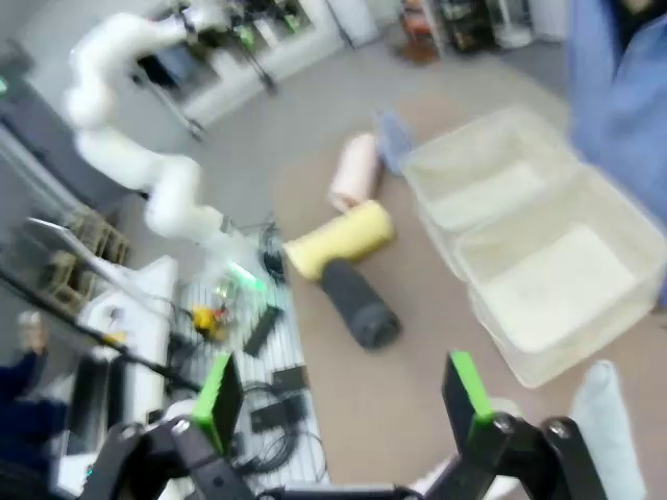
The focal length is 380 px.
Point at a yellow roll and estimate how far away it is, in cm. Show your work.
Position in the image: (360, 231)
Endpoints: (294, 266), (389, 215)
Size in the image = √((389 - 294)² + (266 - 215)²) = 108 px
Physical size ≈ 22.1 cm
Distance from the camera = focal length · physical size / size in the image = 380 · 22.1 / 108 = 77.8 cm
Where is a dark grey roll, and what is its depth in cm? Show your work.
Position in the image: (369, 318)
Endpoints: (342, 317), (373, 290)
Size in the image = √((373 - 342)² + (317 - 290)²) = 41 px
Physical size ≈ 7.3 cm
Distance from the camera = focal length · physical size / size in the image = 380 · 7.3 / 41 = 67.7 cm
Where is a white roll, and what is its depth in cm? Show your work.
Position in the image: (355, 179)
Endpoints: (339, 166), (377, 179)
Size in the image = √((377 - 339)² + (179 - 166)²) = 40 px
Physical size ≈ 9.5 cm
Distance from the camera = focal length · physical size / size in the image = 380 · 9.5 / 40 = 90.2 cm
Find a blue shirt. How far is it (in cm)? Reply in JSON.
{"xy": [617, 85], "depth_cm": 45.4}
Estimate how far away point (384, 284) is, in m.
0.739
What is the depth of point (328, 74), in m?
3.644
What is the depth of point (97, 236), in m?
3.356
